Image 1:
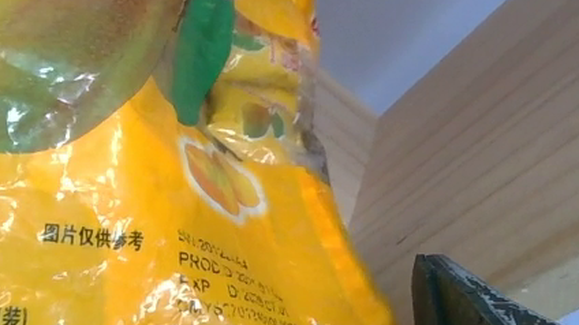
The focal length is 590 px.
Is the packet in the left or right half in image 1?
left
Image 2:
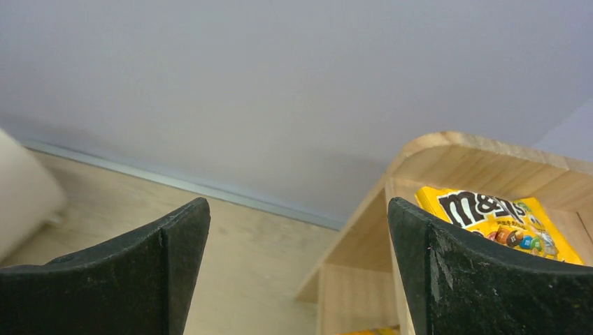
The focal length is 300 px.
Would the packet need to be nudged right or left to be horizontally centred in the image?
left
